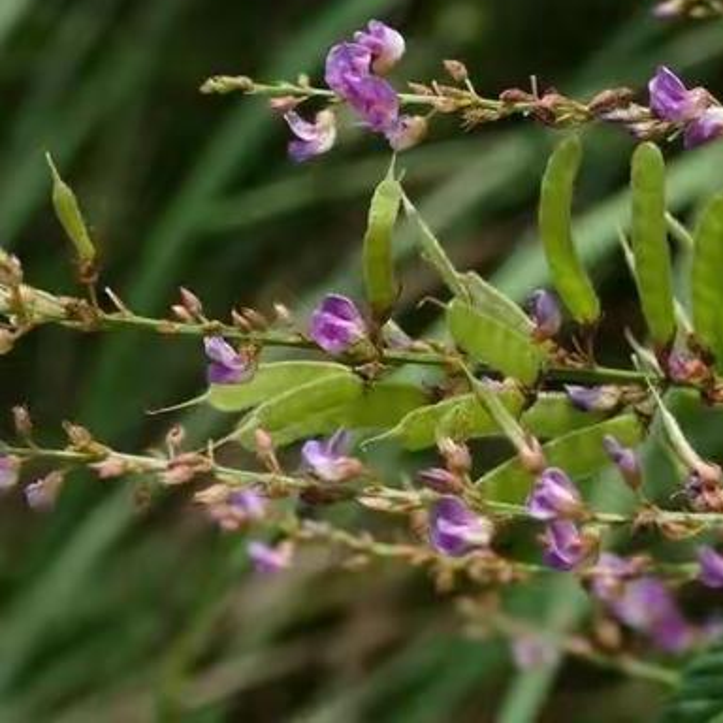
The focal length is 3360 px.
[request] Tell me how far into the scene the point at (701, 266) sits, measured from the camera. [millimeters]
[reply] 323
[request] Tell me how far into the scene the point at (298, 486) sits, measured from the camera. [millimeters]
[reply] 317
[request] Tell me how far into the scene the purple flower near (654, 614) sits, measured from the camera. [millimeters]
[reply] 438
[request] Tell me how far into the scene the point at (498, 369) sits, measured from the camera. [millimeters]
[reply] 319
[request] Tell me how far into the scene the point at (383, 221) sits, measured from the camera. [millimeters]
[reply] 316
